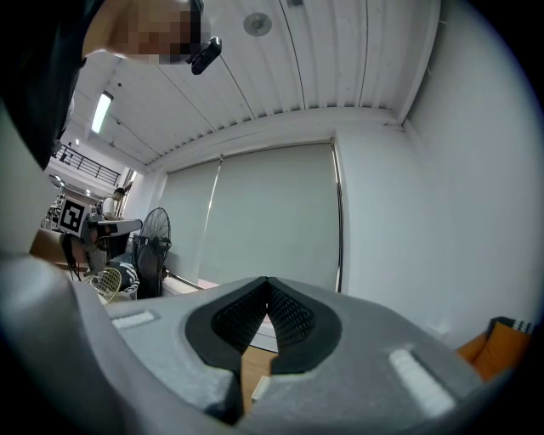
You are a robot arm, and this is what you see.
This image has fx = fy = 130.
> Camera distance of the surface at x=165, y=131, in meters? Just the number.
1.633
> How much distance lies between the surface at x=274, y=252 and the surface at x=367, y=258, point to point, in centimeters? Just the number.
90.1
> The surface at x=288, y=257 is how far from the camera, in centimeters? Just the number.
131.5
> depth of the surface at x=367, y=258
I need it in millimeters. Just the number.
902
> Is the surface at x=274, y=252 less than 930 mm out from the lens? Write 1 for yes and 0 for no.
0
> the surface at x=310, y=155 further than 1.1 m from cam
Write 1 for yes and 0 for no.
1
